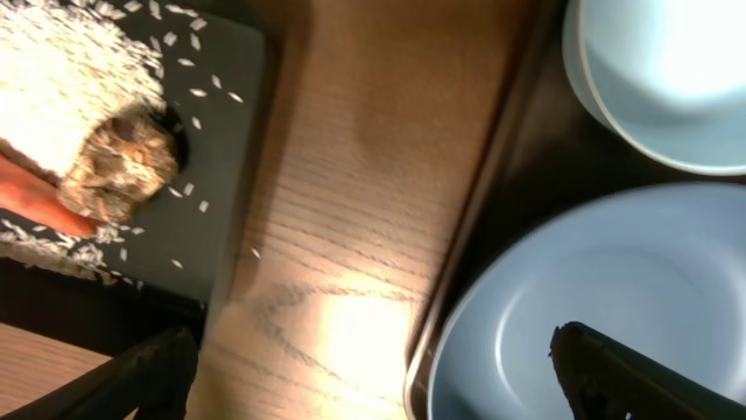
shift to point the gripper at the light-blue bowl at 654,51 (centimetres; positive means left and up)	-13, 6
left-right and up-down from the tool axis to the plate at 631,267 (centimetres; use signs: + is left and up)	-14, -4
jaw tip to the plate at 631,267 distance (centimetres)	17
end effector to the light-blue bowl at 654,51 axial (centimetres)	12
